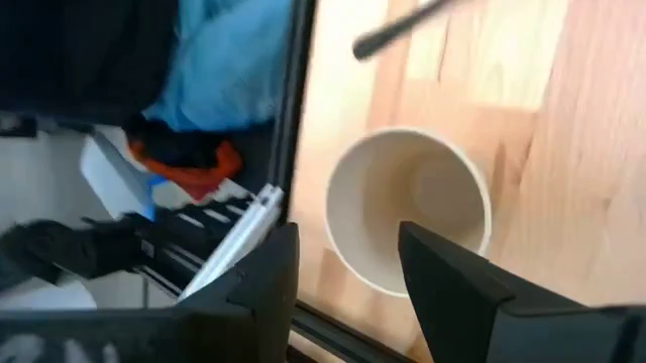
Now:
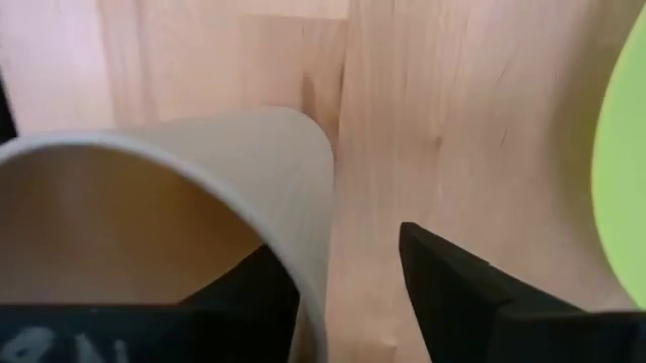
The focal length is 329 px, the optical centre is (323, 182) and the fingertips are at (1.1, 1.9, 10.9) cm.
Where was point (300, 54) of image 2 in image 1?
[500, 131]
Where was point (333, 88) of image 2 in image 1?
[521, 154]
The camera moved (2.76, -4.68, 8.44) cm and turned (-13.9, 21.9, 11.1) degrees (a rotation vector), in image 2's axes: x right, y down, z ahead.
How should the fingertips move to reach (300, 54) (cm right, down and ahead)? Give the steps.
In image 1: (500, 131)
Lens distortion: small
With the camera's turn undone = (500, 131) rotated by (13.9, -21.9, -11.1) degrees = (348, 34)
Parallax in x = 348 - 300 = 48 px
Pixels from centre = 348 - 323 = 25 px
Depth = (focal length * move right - pixels from centre * move ahead) / parallax = (329 * 2.76 - 25 * 8.44) / 48 = (908.04 - 211) / 48 = 697.04 / 48 = 14.5 cm
Right of the camera = (x - centre x) * depth / focal length = (300 - 323) * 14.5 / 329 = -1.0 cm
Down from the camera = (y - centre y) * depth / focal length = (54 - 182) * 14.5 / 329 = -5.6 cm
From the fingertips = (right, down, depth) - fingertips = (-1.0, -5.6, 14.5) - (1.1, 1.9, 10.9) = (-2.1, -7.5, 3.6) cm
Would closing now pinch that exact spot? no
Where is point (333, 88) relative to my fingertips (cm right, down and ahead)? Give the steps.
In image 1: (521, 154)
Lens distortion: small, but there's too little parallax to triangulate reliably
Estimated depth ~ 14.5 cm
Right of the camera = (x - centre x) * depth / focal length = (333 - 323) * 14.5 / 329 = 0.4 cm
Down from the camera = (y - centre y) * depth / focal length = (88 - 182) * 14.5 / 329 = -4.1 cm
From the fingertips = (right, down, depth) - fingertips = (0.4, -4.1, 14.5) - (1.1, 1.9, 10.9) = (-0.7, -6.0, 3.6) cm
Would closing now pinch that exact spot? no
